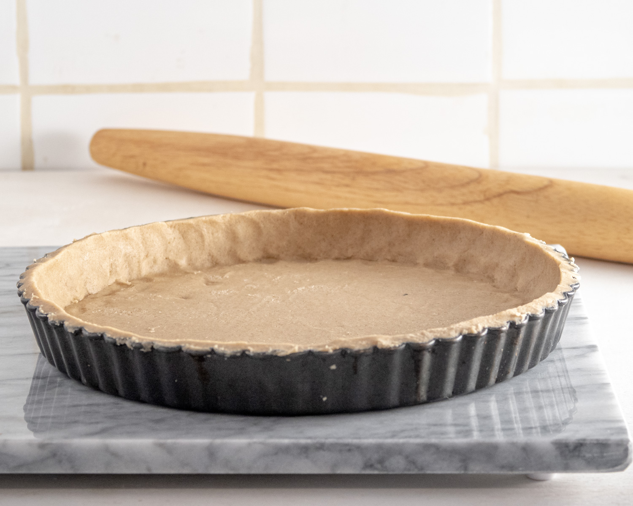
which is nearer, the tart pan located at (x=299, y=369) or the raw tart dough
The tart pan.
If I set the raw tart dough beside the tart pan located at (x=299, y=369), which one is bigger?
The raw tart dough.
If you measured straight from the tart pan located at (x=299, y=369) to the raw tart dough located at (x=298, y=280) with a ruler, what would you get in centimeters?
15.7 centimetres.
